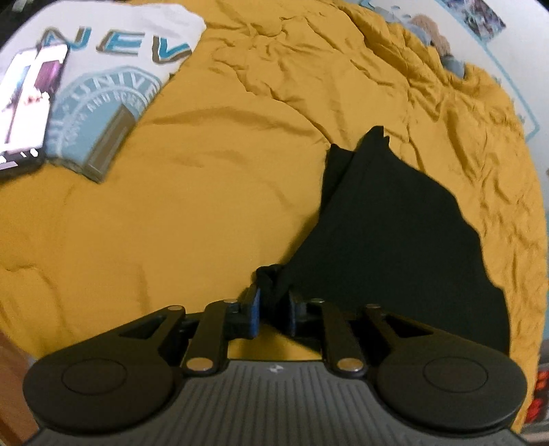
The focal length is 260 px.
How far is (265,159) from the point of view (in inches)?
9.60

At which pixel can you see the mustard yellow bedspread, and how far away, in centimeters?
(206, 188), 20.7 centimeters

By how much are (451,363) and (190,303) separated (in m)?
0.148

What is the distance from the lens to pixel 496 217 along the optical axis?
559 millimetres

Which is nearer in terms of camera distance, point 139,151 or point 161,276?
point 161,276

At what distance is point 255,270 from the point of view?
0.184 meters

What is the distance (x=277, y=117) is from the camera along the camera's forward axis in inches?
11.04

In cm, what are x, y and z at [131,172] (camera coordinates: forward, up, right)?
(18.2, 4.6, -11.8)

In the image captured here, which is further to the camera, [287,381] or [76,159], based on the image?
[76,159]

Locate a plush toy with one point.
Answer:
(429, 31)

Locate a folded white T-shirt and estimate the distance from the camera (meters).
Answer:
(114,68), 0.178 meters

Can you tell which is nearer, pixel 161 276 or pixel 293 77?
pixel 161 276

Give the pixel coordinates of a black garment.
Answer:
[394, 223]

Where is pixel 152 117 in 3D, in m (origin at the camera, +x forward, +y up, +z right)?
(0.213, 0.109, -0.121)

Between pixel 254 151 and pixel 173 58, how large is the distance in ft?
0.558

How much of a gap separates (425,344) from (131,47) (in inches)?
14.07

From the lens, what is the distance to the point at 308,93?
341 millimetres

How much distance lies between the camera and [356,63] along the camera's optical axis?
0.489 m

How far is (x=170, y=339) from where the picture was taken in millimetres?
74

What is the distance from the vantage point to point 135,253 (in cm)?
15.1

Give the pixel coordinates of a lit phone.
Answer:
[27, 100]

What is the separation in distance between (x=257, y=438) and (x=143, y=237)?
0.504 feet
